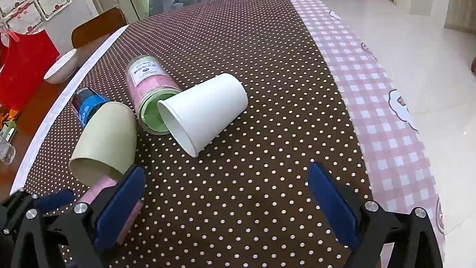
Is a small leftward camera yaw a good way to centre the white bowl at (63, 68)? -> yes
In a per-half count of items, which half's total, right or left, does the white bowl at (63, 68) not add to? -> right
